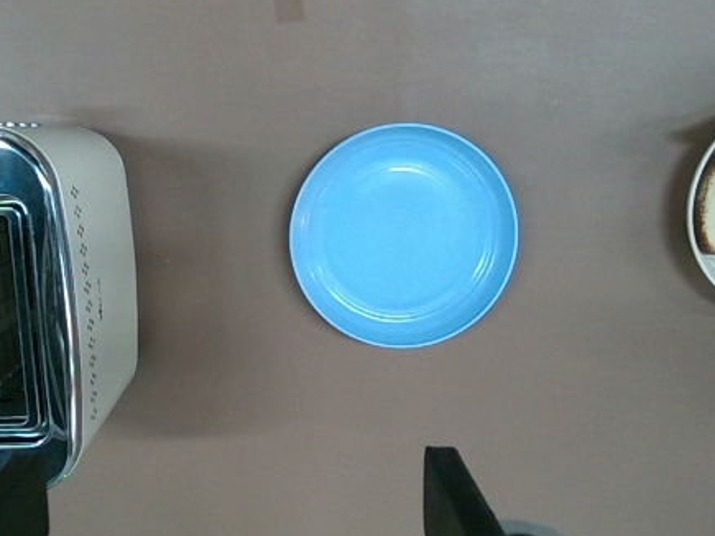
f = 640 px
Input: In the photo, does the blue plate at pixel (403, 226) lie right or left of the toaster at pixel (20, 204)?
Output: Right
Input: Would you say the blue plate at pixel (403, 226) is narrower than 8.9 cm? (yes/no)
Output: No
